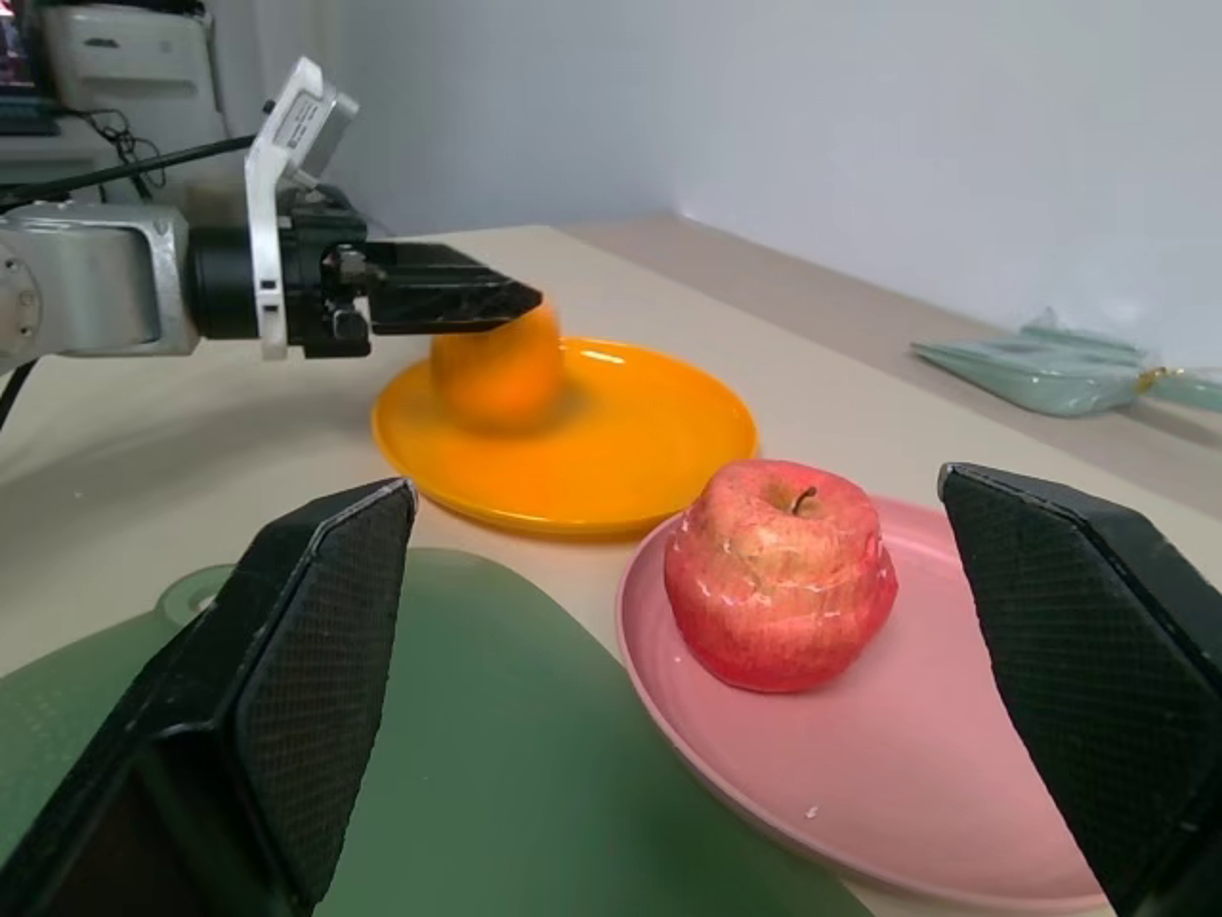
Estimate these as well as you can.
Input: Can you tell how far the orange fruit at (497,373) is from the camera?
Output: 381 millimeters.
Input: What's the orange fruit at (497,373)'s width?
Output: 71 millimeters.
